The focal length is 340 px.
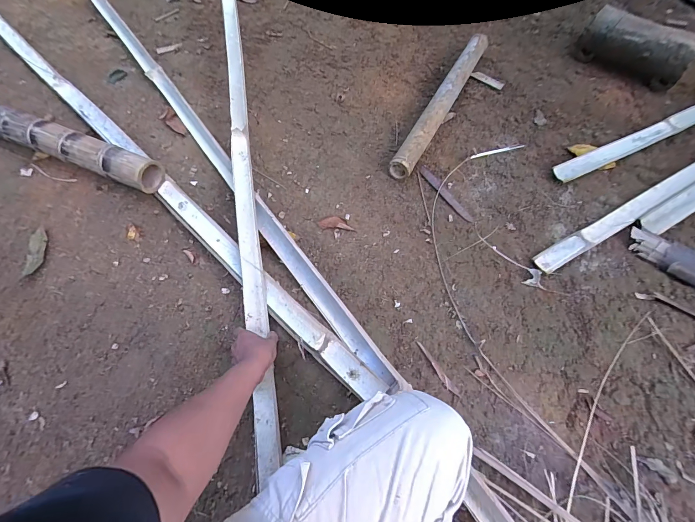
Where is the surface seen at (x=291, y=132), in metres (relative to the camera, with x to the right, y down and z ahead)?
(-0.156, -0.356, 0.936)

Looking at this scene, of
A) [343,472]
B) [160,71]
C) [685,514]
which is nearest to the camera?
[343,472]

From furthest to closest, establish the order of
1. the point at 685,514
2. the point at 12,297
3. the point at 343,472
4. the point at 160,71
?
the point at 160,71, the point at 12,297, the point at 685,514, the point at 343,472

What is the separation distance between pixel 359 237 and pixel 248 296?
283mm

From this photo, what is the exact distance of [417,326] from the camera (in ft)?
2.266

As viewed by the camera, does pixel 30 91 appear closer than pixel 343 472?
No

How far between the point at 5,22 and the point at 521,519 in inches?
78.83

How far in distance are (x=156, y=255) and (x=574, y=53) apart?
1350 millimetres

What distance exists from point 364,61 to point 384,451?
1.100m

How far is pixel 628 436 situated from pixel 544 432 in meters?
0.147

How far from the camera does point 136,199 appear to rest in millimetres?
819

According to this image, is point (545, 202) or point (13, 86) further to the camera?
point (13, 86)

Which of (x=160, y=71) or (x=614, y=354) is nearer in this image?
(x=614, y=354)

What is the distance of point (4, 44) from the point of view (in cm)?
112.1

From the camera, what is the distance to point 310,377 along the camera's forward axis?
63.2 cm

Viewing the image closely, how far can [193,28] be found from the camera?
3.892ft

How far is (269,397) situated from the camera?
23.69 inches

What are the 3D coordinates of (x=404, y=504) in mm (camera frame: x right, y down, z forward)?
(62, 264, 368)

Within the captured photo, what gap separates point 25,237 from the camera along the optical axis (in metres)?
0.779

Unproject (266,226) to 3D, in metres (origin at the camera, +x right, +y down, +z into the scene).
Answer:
(-0.181, -0.077, 0.760)

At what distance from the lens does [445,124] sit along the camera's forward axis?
95.7 cm

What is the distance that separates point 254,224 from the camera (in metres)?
0.730

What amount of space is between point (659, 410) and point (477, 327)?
1.126 feet
